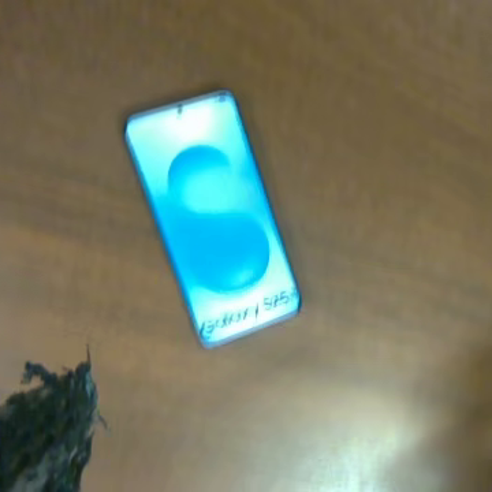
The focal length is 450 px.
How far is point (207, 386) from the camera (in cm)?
31.4
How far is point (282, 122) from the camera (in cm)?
31.8
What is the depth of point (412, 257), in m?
0.352
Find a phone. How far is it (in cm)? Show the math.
Pixel: (193, 159)
Opposite edges: (175, 103), (250, 330)
Size in the image = √((250 - 175)² + (330 - 103)²) = 239 px
True size ≈ 16.2 cm
Distance = focal length × true size / size in the image = 450 × 16.2 / 239 = 30.5 cm
